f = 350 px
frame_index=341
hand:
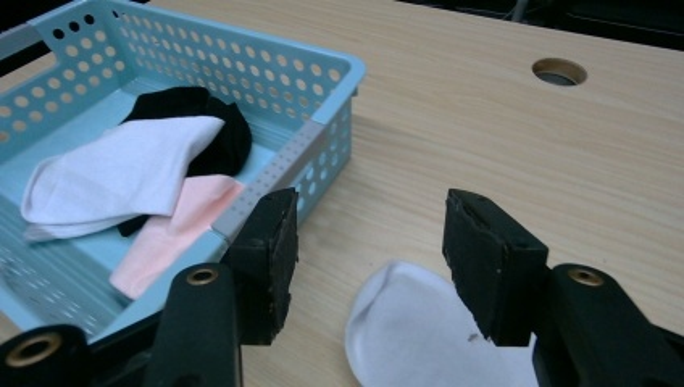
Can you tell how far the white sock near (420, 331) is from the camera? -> ~193 mm.
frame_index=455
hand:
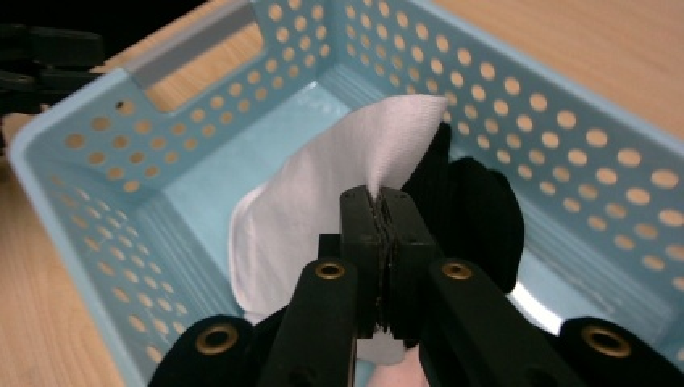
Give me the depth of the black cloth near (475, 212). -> ~193 mm.
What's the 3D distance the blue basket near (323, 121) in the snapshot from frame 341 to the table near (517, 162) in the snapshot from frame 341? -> ~169 mm.
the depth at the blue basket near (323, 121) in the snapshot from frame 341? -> ~188 mm.
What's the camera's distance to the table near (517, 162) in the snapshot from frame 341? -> ~272 mm.
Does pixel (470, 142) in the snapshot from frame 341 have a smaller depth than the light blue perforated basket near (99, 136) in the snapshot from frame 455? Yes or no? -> No.
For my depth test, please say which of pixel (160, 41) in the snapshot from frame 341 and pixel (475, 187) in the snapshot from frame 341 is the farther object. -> Pixel (160, 41) in the snapshot from frame 341.
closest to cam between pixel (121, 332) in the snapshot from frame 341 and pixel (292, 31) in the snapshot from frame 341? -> Pixel (121, 332) in the snapshot from frame 341.
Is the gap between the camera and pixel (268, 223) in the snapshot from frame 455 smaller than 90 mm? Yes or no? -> No.
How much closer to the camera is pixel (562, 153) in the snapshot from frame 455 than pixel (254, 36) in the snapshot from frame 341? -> 77 mm.
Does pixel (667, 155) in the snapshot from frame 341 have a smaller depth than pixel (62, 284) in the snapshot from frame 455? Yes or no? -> No.
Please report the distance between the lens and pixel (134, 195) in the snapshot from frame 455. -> ~227 mm.
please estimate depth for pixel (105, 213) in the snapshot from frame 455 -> ~192 mm.
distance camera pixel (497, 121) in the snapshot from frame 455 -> ~196 mm.
